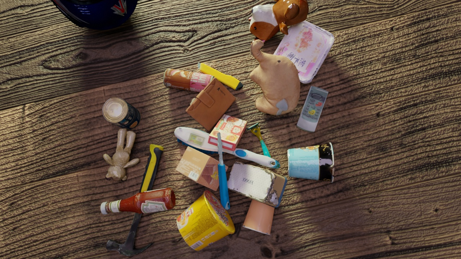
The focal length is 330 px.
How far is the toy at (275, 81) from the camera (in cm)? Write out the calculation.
Edges: (259, 39), (274, 115)
Actual size parallel to the image plane ≈ 21.8 cm
Size in the image = √((274 - 259)² + (115 - 39)²) = 77 px
Depth = focal length · actual size / size in the image = 330 · 21.8 / 77 = 93.4 cm
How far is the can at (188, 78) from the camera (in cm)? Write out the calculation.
Edges: (164, 74), (209, 82)
Actual size parallel to the image plane ≈ 14.0 cm
Size in the image = √((209 - 164)² + (82 - 74)²) = 46 px
Depth = focal length · actual size / size in the image = 330 · 14.0 / 46 = 100.4 cm
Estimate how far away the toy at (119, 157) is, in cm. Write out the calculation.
Edges: (135, 133), (106, 179)
Actual size parallel to the image plane ≈ 15.9 cm
Size in the image = √((135 - 106)² + (179 - 133)²) = 54 px
Depth = focal length · actual size / size in the image = 330 · 15.9 / 54 = 97.2 cm
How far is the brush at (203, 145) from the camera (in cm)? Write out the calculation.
Edges: (175, 128), (277, 168)
Actual size parallel to the image plane ≈ 30.9 cm
Size in the image = √((277 - 175)² + (168 - 128)²) = 110 px
Depth = focal length · actual size / size in the image = 330 · 30.9 / 110 = 92.7 cm
